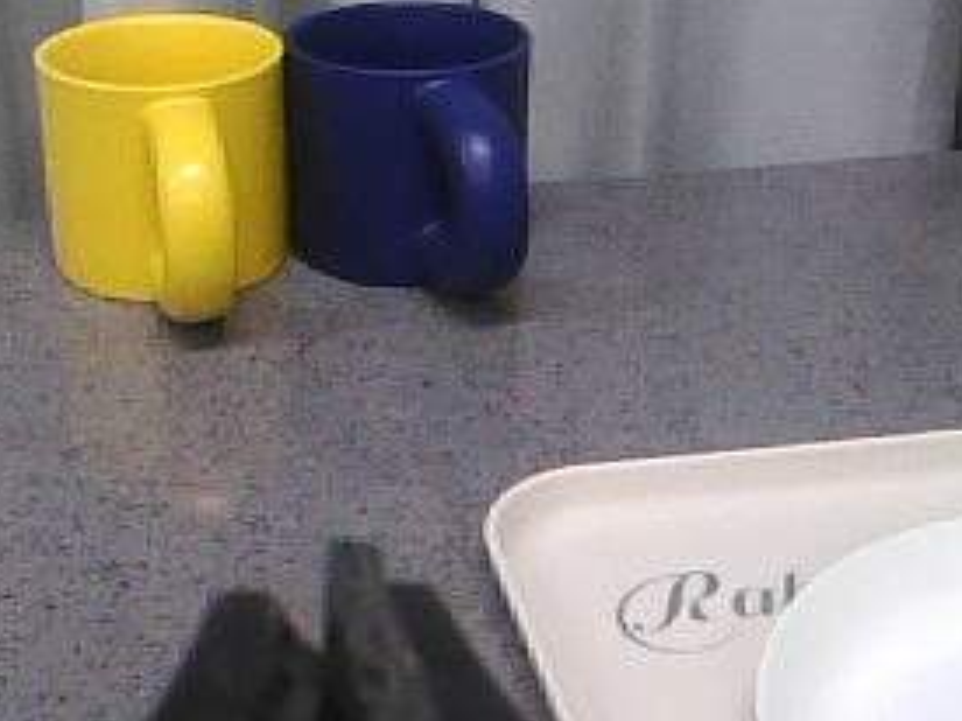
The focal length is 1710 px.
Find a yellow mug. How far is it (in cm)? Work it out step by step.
Position in the image: (159, 106)
Edge pixels: (46, 170), (280, 163)
Size in pixels = sqrt((280 - 46)^2 + (170 - 163)^2) = 234 px
Physical size ≈ 8.3 cm
Depth = focal length * physical size / size in pixels = 1710 * 8.3 / 234 = 60.7 cm
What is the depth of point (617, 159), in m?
0.710
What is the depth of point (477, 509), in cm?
47.9
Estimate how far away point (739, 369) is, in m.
0.551
